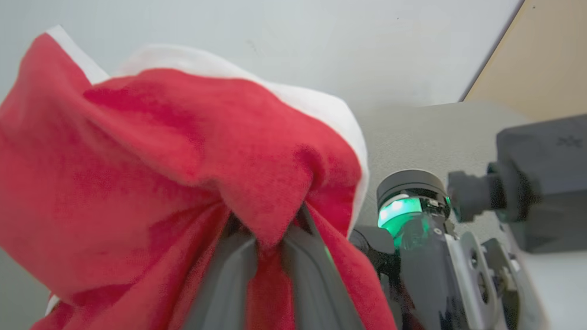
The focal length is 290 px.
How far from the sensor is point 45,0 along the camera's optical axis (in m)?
0.422

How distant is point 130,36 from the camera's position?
53.5cm

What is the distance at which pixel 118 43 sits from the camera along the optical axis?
526 mm

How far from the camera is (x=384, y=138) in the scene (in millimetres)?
635

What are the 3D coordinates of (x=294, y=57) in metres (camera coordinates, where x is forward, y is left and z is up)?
(0.795, -0.003, 0.294)

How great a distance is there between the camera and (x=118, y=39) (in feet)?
1.714

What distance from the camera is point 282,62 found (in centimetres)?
78.6

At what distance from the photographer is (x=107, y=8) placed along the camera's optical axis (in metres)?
0.484

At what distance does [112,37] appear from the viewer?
514mm

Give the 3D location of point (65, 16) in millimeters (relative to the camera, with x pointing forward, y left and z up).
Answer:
(451, 393, 258)

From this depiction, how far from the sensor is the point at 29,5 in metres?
0.411

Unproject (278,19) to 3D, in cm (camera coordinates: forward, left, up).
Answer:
(71.9, 3.6, 36.3)

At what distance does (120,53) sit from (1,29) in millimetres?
187

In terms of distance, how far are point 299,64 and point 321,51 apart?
0.224ft
